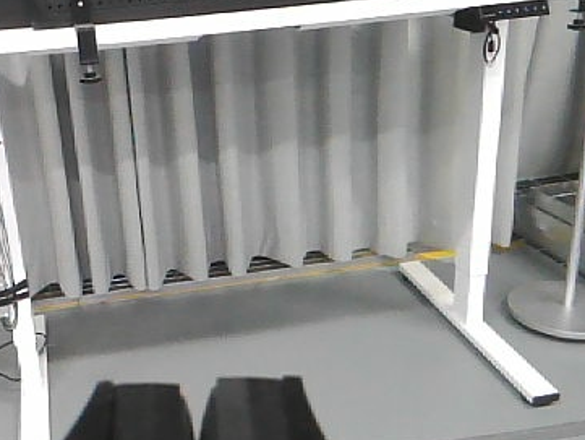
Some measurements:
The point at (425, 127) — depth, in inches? 88.8in.
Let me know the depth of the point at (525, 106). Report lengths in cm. Roughly 247.0cm.
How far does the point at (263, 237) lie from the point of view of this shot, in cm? I'd estimate 226.5cm.
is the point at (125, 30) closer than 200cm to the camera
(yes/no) Yes.
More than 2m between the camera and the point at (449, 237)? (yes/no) Yes.
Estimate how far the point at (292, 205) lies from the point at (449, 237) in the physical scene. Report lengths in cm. Close to 50.1cm.
